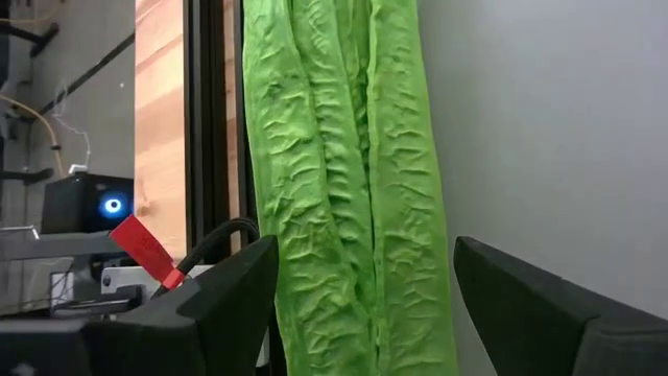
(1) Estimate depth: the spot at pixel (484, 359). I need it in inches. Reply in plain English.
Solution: About 5.1 inches.
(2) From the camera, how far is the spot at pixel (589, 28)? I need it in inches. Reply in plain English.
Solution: Estimated at 4.6 inches.
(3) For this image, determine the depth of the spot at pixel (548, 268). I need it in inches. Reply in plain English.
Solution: 4.7 inches.
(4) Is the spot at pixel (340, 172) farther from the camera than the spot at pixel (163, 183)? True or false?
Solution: false
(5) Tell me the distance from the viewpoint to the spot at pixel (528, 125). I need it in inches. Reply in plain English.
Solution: That's 4.9 inches.
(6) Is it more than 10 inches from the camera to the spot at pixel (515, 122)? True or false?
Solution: false
